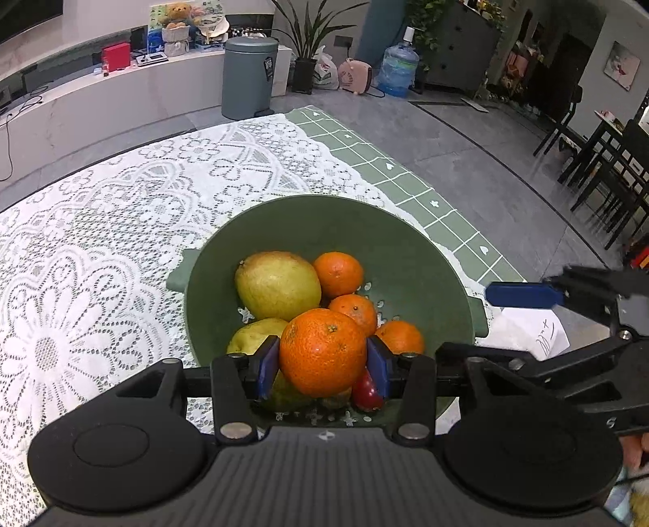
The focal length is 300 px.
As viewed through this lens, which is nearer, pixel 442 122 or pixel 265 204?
pixel 265 204

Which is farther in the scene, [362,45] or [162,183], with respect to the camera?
[362,45]

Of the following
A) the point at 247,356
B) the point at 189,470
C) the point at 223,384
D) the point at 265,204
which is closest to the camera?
the point at 189,470

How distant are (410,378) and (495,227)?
132.6 cm

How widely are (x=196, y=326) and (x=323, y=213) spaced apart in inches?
5.59

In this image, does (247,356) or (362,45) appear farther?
(362,45)

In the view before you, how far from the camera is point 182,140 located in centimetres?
41.0

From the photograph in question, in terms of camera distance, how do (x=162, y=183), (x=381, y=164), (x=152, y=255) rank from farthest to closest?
(x=381, y=164)
(x=162, y=183)
(x=152, y=255)

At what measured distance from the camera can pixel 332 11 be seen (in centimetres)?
138.8

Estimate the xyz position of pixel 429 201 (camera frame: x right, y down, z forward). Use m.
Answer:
(0.155, -0.103, 0.426)

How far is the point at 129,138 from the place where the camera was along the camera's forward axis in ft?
3.582

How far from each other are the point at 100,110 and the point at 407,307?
1489mm

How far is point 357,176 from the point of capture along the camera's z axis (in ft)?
1.399

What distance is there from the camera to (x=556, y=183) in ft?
6.054

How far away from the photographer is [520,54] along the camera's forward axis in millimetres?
2968

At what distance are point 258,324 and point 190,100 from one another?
1499 mm

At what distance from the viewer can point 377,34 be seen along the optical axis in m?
1.818

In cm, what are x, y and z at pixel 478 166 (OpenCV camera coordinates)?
(89.5, -61.3, 153.7)

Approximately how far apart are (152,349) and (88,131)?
139.5 centimetres

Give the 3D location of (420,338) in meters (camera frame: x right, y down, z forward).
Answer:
(0.075, 0.054, 0.227)

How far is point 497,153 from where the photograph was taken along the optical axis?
5.855 ft

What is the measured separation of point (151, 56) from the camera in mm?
1015

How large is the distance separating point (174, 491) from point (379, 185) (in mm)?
430
